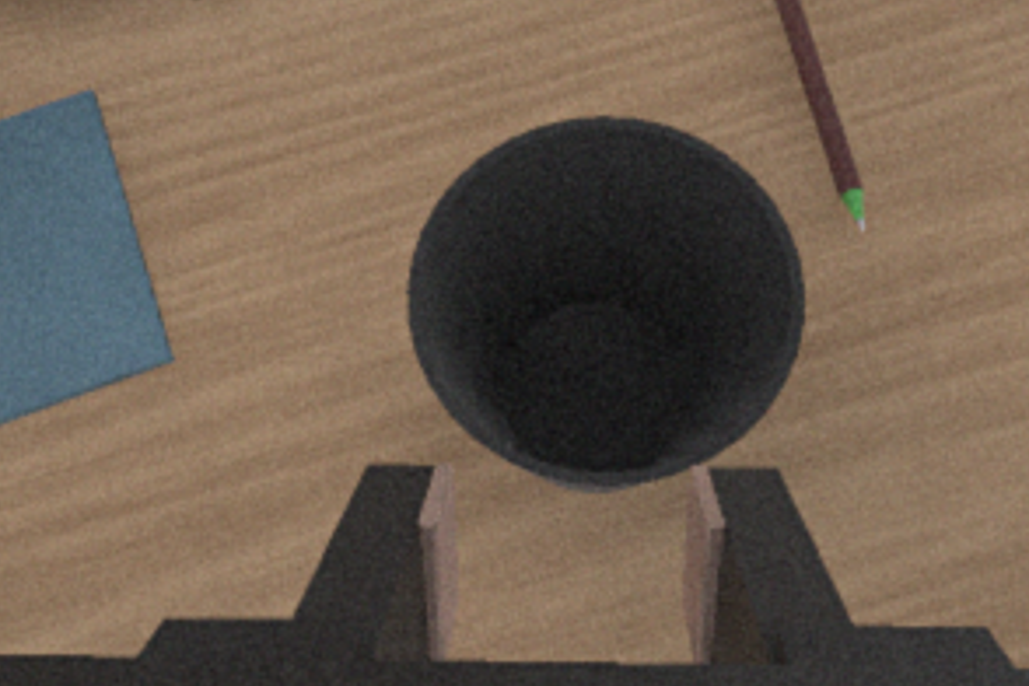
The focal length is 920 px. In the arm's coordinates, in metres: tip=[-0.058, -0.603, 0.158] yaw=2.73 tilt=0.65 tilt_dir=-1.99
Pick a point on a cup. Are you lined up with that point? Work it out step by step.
Cup: at (607, 302)
Where the gripper would land if it went straight down: (569, 606)
Offset right in the image ≈ 0.011 m
Offset up in the image ≈ 0.094 m
Image right, in the arm's axes = (cos(yaw), sin(yaw)) = (cos(2.73), sin(2.73)) = (-0.916, 0.400)
Image up, in the arm's axes = (-sin(yaw), cos(yaw)) = (-0.400, -0.916)
Move = offset right × image right + offset up × image up = 0.011 × (-0.916, 0.400) + 0.094 × (-0.400, -0.916) = (-0.048, -0.082) m
New position = tip + move = (-0.058, -0.603) + (-0.048, -0.082) = (-0.106, -0.685) m
Distance to move = √((-0.048)² + (-0.082)²) = 0.095 m
Lined up (within 0.02 m)? 0.095 ≥ 0.02, so no
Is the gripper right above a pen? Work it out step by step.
Pen: at (810, 71)
Where the gripper would land if it went straight down: (569, 606)
Offset right in the image ≈ 0.080 m
Offset up in the image ≈ 0.177 m
Image right, in the arm's axes = (cos(yaw), sin(yaw)) = (cos(2.73), sin(2.73)) = (-0.916, 0.400)
Image up, in the arm's axes = (-sin(yaw), cos(yaw)) = (-0.400, -0.916)
Move = offset right × image right + offset up × image up = 0.080 × (-0.916, 0.400) + 0.177 × (-0.400, -0.916) = (-0.144, -0.130) m
New position = tip + move = (-0.058, -0.603) + (-0.144, -0.130) = (-0.202, -0.733) m
Distance to move = √((-0.144)² + (-0.130)²) = 0.194 m
Lined up (within 0.02 m)? 0.194 ≥ 0.02, so no
